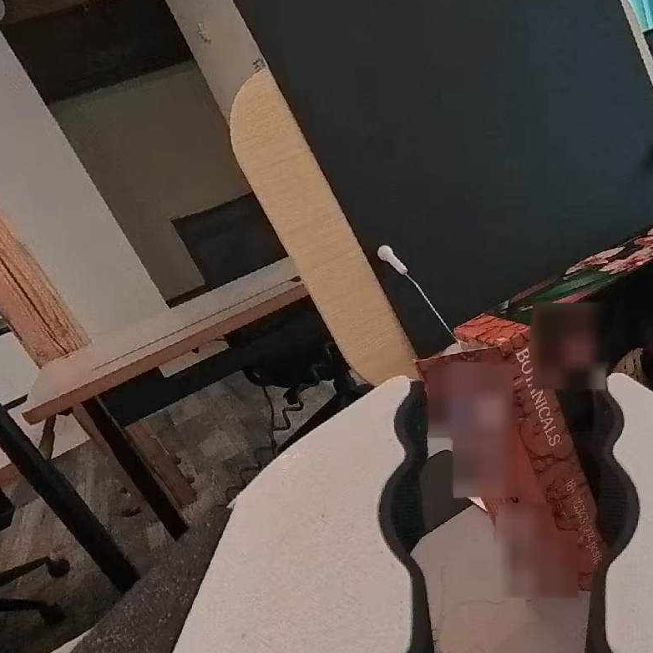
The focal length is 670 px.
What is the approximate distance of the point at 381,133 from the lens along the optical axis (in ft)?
1.648

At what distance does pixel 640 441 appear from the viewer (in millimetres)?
95

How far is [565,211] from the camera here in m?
0.512

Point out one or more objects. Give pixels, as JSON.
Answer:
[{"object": "reddish box", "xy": [522, 442]}]

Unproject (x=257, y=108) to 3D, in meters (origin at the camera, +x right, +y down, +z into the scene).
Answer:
(-0.033, -0.136, 0.497)

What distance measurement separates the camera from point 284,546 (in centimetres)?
8.8

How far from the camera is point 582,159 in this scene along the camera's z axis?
521mm

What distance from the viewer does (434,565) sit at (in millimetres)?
525

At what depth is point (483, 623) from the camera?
1.420ft

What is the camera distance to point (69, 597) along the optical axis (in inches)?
101.61
